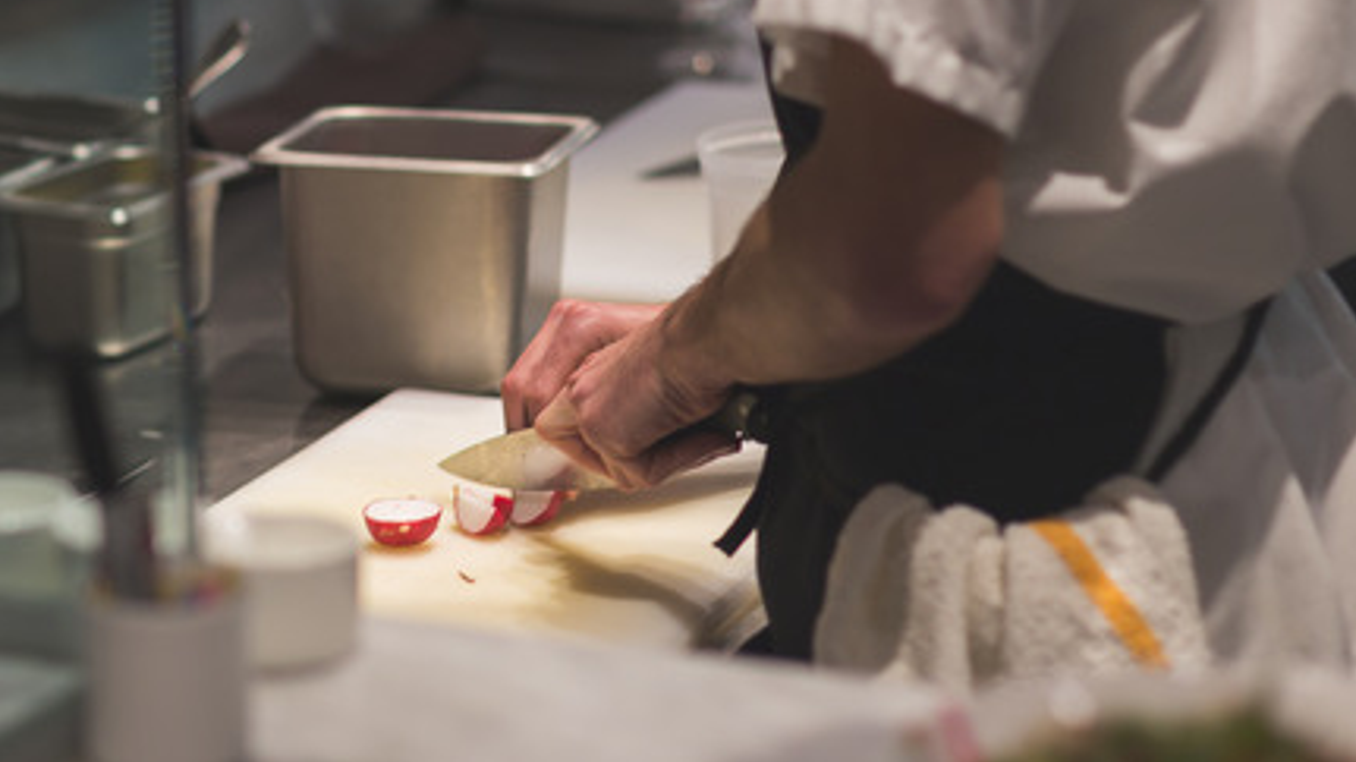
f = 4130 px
depth of the stainless steel container at (420, 240)
Roughly is fine. Don't use digits.
=> Two hundred fifty-nine centimetres.
